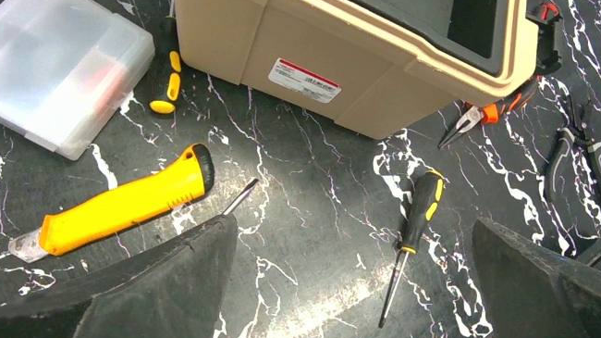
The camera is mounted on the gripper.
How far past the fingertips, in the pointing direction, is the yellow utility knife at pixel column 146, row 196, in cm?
Estimated 9.5 cm.
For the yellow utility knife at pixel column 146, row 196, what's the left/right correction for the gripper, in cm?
About 15.5 cm to the left.
